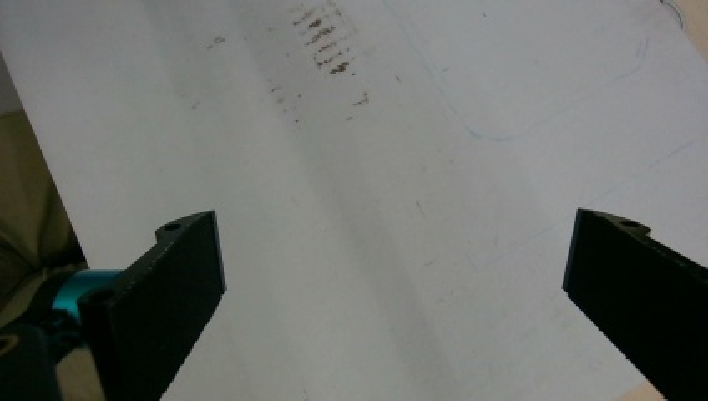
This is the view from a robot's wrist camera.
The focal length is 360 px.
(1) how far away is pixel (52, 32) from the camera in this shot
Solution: Looks like 300 millimeters.
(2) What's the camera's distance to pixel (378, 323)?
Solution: About 260 millimeters from the camera.
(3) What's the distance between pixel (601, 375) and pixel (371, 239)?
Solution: I'd say 189 millimeters.
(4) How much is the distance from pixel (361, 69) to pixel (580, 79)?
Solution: They're about 177 millimeters apart.
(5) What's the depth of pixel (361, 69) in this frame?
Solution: 292 millimeters from the camera.
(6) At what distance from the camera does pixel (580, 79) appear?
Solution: It's roughly 291 millimeters from the lens.
